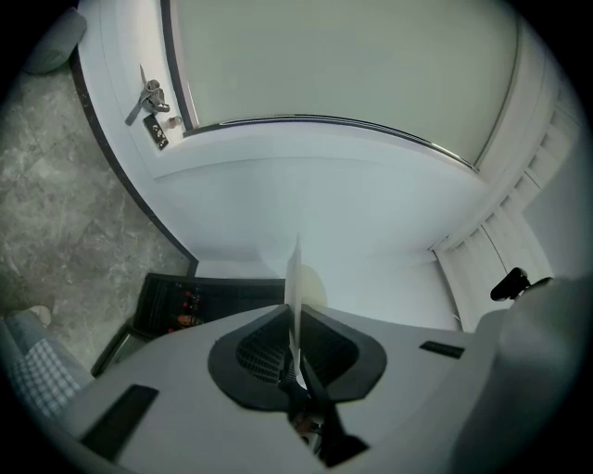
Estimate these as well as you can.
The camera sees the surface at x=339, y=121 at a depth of 54.3 centimeters.
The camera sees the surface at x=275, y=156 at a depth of 47.6 centimeters.
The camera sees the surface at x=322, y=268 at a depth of 115.3 centimeters.
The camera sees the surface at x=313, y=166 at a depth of 51.7 centimeters.
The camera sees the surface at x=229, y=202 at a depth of 62.1 centimeters.
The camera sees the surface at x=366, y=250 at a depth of 109.0 centimeters.
